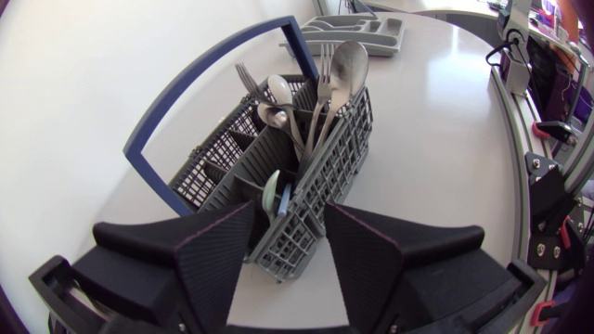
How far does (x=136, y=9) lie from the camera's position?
0.43m

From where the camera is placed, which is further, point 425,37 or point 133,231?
point 425,37

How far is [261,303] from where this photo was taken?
203 millimetres

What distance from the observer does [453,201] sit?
201mm

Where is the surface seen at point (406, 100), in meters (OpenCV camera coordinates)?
(0.219, -0.095, 0.341)

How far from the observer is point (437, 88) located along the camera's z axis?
0.33 metres

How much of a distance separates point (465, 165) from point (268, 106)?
28.1 centimetres

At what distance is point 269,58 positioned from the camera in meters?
0.68

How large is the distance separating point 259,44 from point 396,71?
2.168 ft

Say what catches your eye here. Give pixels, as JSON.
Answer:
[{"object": "pale utensil handle", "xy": [272, 194]}]

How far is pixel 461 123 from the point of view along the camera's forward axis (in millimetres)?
263

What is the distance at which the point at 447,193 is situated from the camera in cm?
21.1

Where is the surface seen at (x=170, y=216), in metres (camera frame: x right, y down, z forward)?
(-0.227, 0.126, 0.346)

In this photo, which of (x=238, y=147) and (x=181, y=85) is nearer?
(x=181, y=85)

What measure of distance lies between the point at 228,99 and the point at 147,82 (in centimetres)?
30.2

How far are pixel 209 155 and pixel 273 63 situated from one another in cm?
49.1

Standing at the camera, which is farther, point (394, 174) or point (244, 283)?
point (394, 174)

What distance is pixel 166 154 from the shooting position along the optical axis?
50.3 cm
